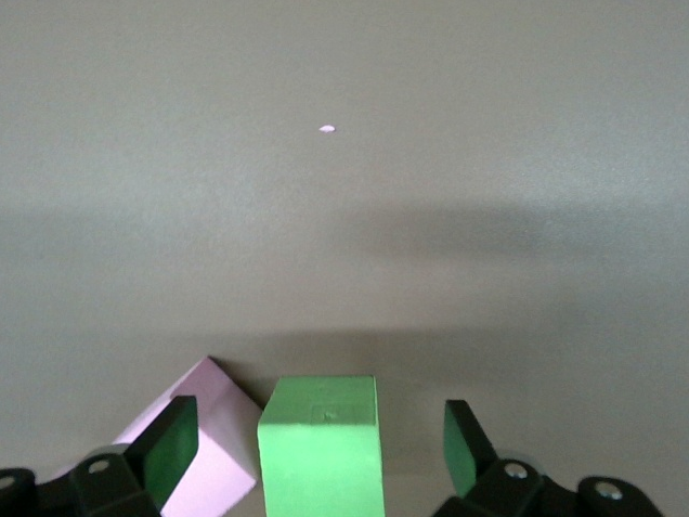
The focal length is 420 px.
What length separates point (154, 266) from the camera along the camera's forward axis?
25.7 cm

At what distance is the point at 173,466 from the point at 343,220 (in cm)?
15.9

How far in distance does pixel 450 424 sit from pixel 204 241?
0.588 ft

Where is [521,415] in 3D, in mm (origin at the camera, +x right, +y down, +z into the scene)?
(112, 99, 262)

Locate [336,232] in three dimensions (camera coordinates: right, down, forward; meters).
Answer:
(-0.005, -0.016, 0.252)

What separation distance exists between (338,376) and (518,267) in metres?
0.129

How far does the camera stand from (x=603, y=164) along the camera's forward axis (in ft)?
0.801

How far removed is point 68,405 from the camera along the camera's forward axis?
0.882 feet

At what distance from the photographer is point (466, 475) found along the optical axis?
4.77 inches

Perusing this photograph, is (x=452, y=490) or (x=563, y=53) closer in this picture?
(x=563, y=53)

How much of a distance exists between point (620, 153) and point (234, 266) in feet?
0.781

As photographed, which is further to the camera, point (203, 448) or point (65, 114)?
point (65, 114)

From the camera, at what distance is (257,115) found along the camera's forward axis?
24.6 centimetres

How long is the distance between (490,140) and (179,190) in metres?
0.186

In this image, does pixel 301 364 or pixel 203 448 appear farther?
pixel 301 364

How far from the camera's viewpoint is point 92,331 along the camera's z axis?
0.863 ft

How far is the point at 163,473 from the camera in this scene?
4.83 inches

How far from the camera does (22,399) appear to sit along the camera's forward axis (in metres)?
0.269

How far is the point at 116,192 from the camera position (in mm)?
253

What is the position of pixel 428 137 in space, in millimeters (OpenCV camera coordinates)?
(49, -71, 245)

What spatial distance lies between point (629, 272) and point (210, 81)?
0.274 m
